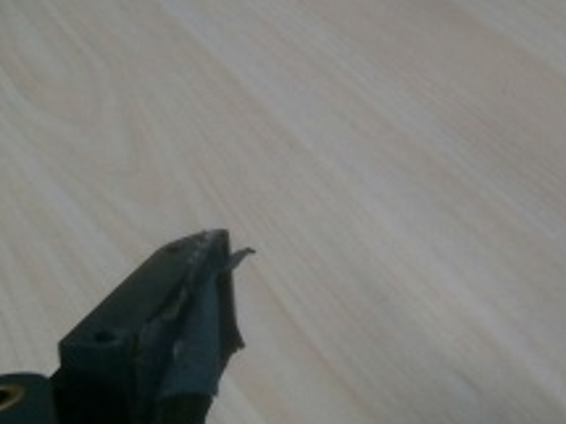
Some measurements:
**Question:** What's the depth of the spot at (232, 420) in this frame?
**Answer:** Around 14.6 cm

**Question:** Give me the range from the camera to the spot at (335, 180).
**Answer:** Around 17.6 cm

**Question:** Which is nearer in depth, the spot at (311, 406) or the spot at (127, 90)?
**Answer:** The spot at (311, 406)

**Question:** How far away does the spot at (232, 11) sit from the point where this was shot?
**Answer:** Around 22.8 cm

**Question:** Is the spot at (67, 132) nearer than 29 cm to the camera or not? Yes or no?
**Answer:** Yes

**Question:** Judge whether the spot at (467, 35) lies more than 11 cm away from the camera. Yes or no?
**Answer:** Yes

